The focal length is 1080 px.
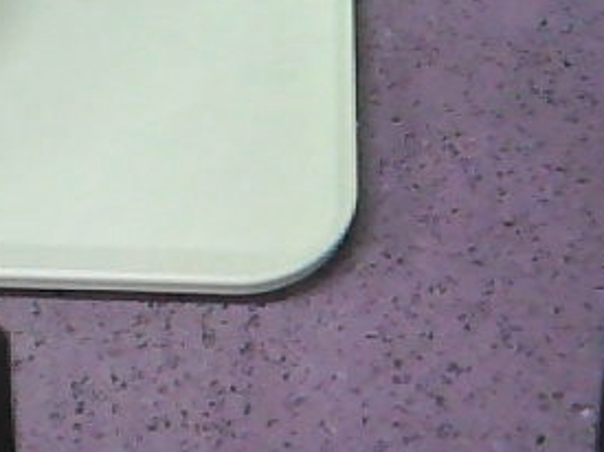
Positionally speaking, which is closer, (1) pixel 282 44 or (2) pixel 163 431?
(2) pixel 163 431

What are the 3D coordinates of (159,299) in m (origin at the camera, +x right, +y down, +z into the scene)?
(-0.040, 0.021, 0.310)

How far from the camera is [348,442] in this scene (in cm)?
28.8

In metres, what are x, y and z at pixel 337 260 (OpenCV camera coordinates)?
(0.010, 0.010, 0.319)

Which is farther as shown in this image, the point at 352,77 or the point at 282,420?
the point at 352,77

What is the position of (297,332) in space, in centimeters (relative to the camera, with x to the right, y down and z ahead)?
(-0.1, 2.9, 30.5)

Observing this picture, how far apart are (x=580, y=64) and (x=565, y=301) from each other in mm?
97

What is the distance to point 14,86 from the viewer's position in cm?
35.3

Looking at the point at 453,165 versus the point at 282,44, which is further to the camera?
the point at 282,44

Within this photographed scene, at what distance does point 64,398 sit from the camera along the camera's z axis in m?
0.29

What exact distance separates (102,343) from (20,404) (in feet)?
0.09

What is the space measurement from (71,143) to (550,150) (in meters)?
0.15

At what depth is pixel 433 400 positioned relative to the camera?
295 millimetres

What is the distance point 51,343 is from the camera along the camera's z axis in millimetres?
302

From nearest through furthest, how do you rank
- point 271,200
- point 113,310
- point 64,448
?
point 64,448
point 113,310
point 271,200

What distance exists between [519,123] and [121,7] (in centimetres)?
14.3

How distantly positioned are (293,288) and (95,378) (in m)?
0.06

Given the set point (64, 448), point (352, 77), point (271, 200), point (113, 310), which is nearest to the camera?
point (64, 448)

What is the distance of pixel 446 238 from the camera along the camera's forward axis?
1.067 feet

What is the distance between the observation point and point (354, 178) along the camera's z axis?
32.2 cm

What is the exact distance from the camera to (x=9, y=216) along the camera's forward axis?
323mm

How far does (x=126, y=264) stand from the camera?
1.028 feet
